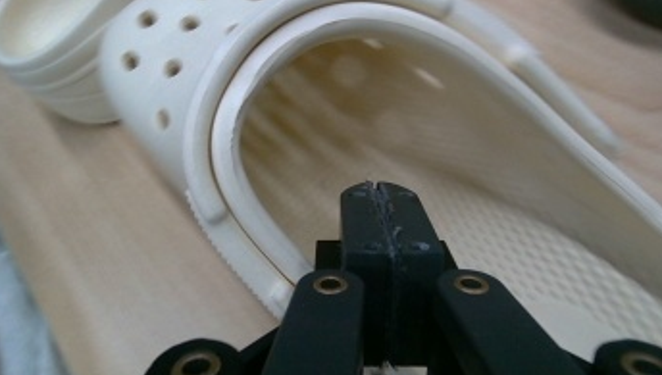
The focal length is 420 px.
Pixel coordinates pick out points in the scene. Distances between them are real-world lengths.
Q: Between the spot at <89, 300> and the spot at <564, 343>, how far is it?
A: That's roughly 20.0cm.
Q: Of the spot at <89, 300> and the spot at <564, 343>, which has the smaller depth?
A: That's the spot at <564, 343>.
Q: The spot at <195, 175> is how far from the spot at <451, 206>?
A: roughly 10.6cm
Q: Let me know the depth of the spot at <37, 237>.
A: It's 22.1cm away.
